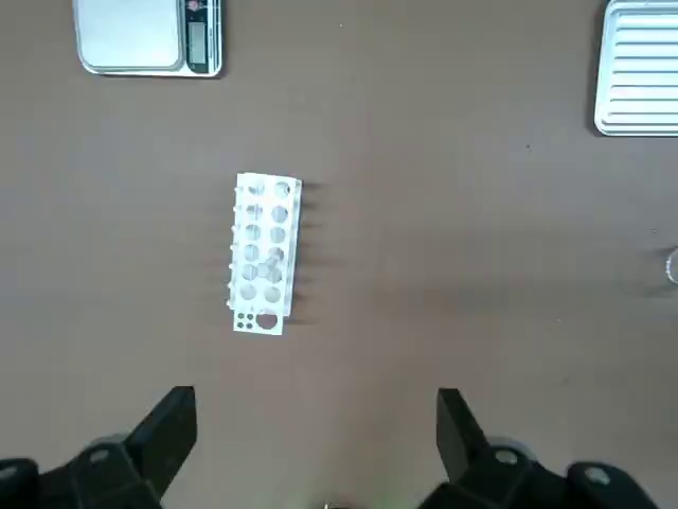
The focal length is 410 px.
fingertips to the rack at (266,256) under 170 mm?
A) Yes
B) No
B
